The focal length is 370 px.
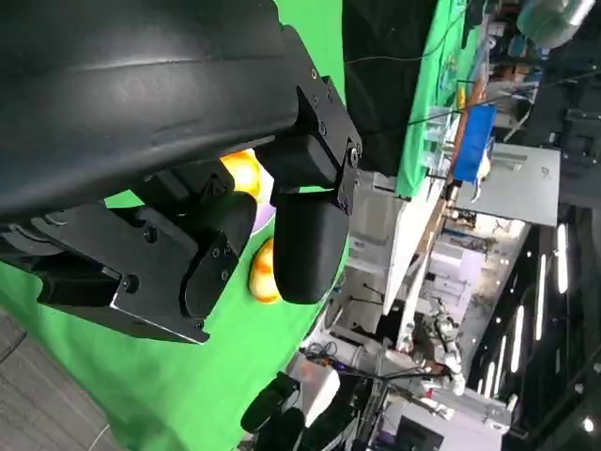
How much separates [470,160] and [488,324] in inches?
174.85

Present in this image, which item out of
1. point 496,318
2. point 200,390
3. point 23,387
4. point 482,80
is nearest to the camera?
point 200,390

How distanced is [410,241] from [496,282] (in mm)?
3535

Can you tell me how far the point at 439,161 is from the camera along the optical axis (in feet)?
3.825

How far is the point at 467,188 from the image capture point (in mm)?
1575

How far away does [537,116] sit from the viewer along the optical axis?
2246 millimetres

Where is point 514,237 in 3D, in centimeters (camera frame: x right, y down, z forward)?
(255.9, 12.7, 451.0)

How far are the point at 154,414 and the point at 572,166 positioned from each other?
256.6 cm

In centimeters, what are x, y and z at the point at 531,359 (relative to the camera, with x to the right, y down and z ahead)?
(264.3, 155.9, 429.1)

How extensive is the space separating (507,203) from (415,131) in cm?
75.1

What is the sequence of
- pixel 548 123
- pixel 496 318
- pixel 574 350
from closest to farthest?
1. pixel 548 123
2. pixel 574 350
3. pixel 496 318

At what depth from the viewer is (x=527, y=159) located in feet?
5.473

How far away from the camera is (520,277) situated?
15.205 ft

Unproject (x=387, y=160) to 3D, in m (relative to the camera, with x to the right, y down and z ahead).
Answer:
(0.267, -0.219, 1.212)

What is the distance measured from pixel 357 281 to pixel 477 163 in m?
2.397

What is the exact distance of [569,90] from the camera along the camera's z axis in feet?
7.015

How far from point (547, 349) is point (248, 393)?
15.046ft

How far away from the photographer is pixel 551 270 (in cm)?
419.9

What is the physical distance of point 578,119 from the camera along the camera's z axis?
209.7 cm

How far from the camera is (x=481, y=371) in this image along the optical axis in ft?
16.035

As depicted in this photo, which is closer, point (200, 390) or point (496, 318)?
point (200, 390)

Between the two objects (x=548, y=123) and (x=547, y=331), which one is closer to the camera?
(x=548, y=123)

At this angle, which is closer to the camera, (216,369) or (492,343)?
(216,369)
